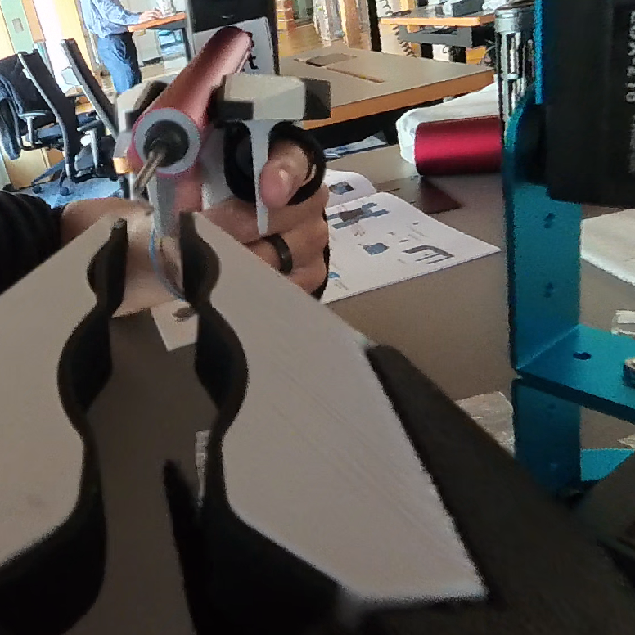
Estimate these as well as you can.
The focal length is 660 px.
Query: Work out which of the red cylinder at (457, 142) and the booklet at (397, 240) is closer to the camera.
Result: The booklet.
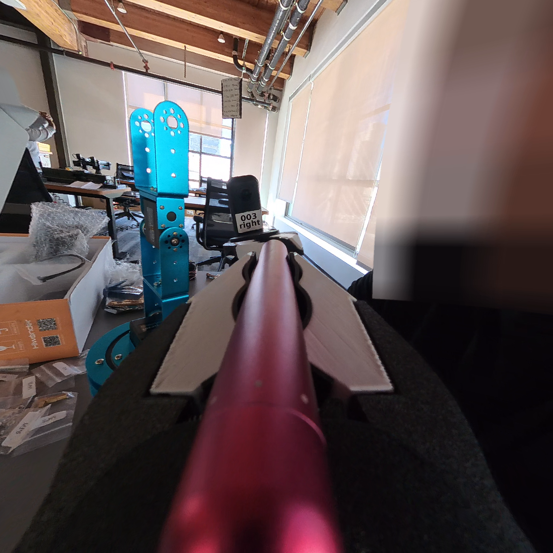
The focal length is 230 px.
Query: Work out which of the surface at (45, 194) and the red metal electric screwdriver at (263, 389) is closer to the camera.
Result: The red metal electric screwdriver at (263, 389).
